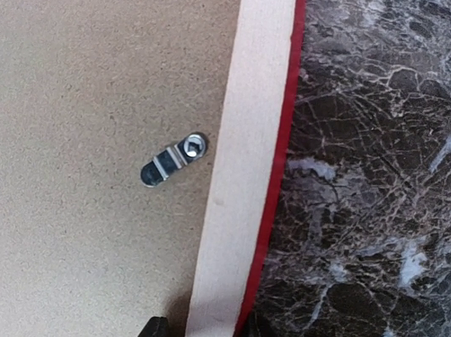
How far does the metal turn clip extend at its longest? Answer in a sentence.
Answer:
My estimate is 2.7 centimetres.
